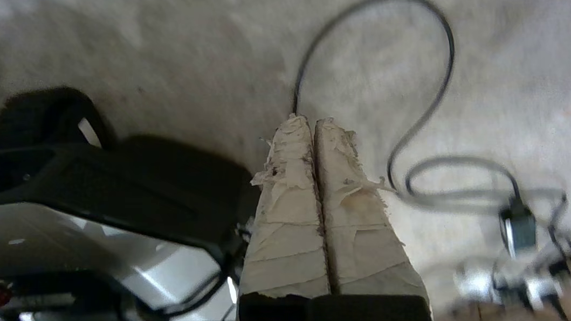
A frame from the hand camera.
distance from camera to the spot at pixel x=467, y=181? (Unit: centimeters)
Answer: 59.9 centimeters
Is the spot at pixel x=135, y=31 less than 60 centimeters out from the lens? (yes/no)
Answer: Yes
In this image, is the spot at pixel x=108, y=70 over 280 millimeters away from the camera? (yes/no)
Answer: Yes
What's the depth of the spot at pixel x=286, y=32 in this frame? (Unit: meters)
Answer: 0.427 meters
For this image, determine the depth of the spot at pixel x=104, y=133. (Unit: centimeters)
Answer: 51.0 centimeters
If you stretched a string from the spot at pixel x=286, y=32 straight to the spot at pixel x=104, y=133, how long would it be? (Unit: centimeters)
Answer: 30.6 centimeters
